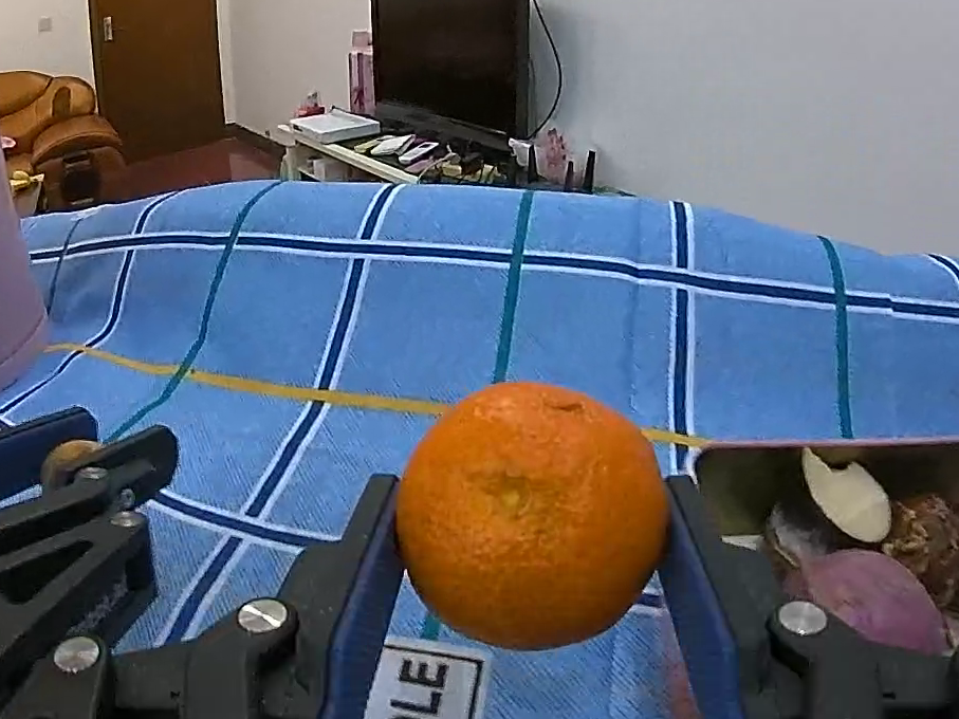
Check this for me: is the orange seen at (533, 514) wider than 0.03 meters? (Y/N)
Y

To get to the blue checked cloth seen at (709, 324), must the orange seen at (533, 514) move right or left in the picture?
right

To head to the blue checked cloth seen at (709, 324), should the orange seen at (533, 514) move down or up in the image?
up

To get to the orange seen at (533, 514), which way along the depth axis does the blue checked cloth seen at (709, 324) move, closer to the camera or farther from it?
closer

